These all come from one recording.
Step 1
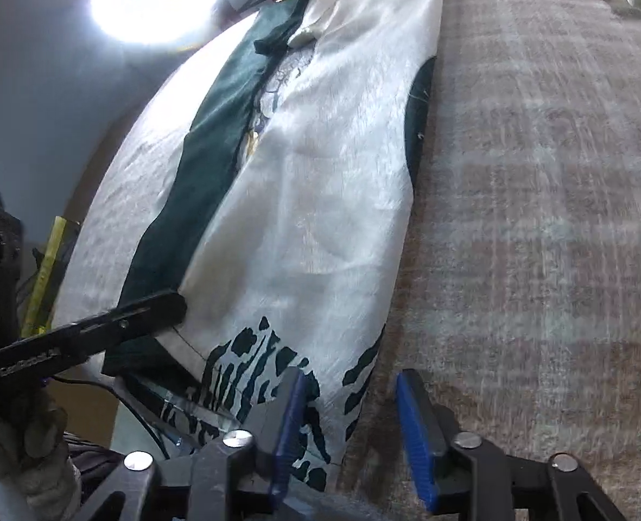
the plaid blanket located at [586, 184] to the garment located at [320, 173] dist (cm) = 13.2
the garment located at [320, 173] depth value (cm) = 17.5
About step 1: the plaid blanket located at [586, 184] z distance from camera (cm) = 10.8
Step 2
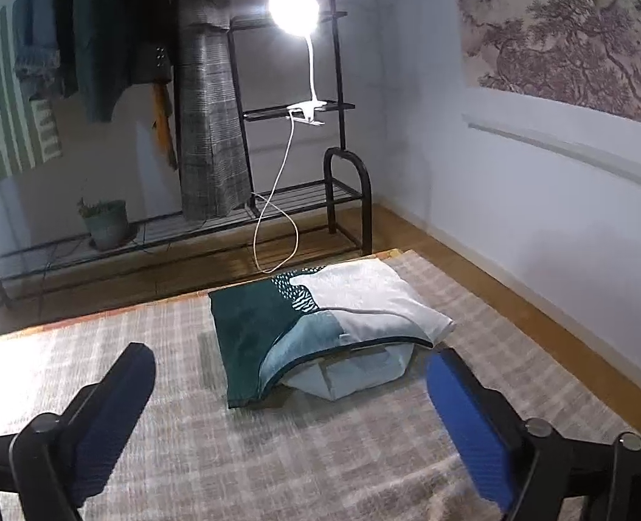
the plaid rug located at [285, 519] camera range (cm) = 29.8
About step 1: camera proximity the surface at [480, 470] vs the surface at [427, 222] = surface at [480, 470]
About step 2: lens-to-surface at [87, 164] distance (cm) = 128.5
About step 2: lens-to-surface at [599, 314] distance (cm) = 79.8
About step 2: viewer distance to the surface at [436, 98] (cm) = 125.1
